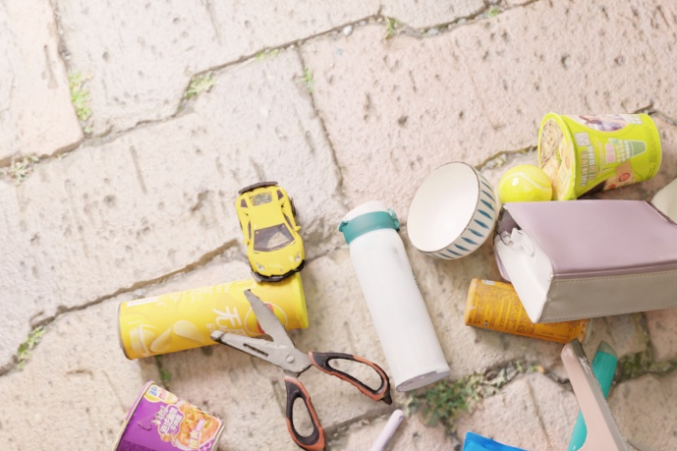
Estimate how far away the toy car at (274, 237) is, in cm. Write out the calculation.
Opposite edges: (258, 182), (282, 279)
True size across the view ≈ 11.9 cm
Size in pixels = √((282 - 258)² + (279 - 182)²) = 100 px
Focal length ≈ 900 px
Depth = focal length · true size / size in pixels = 900 · 11.9 / 100 = 107.1 cm
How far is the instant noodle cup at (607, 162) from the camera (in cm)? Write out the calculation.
Opposite edges: (537, 157), (662, 157)
True size across the view ≈ 15.0 cm
Size in pixels = 662 - 537 = 125 px
Depth = focal length · true size / size in pixels = 900 · 15.0 / 125 = 108.0 cm
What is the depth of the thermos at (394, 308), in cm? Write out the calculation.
Opposite edges: (359, 205), (424, 386)
True size across the view ≈ 22.7 cm
Size in pixels = √((424 - 359)² + (386 - 205)²) = 192 px
Depth = focal length · true size / size in pixels = 900 · 22.7 / 192 = 106.4 cm
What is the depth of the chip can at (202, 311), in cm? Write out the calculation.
Opposite edges: (119, 333), (305, 299)
True size across the view ≈ 22.1 cm
Size in pixels = √((305 - 119)² + (333 - 299)²) = 189 px
Depth = focal length · true size / size in pixels = 900 · 22.1 / 189 = 105.2 cm
